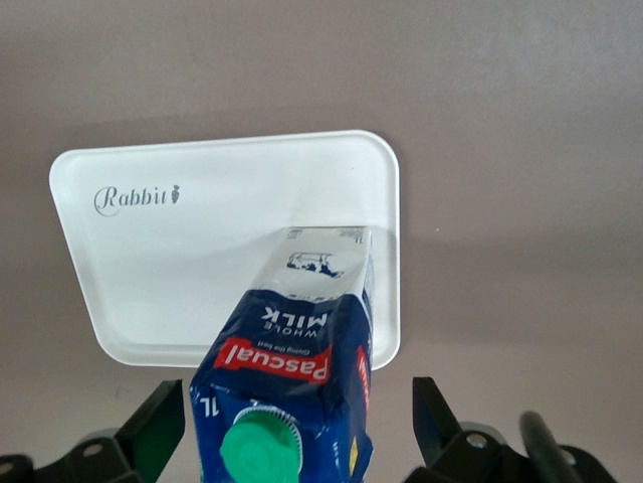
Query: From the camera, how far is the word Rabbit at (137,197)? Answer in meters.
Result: 0.340 m
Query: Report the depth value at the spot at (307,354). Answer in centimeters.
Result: 18.6 cm
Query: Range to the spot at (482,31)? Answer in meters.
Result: 0.272 m
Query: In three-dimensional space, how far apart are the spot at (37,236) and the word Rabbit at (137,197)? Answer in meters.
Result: 0.122 m
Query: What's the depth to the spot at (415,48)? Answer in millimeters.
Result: 281 mm
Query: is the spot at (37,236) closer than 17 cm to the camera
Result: No
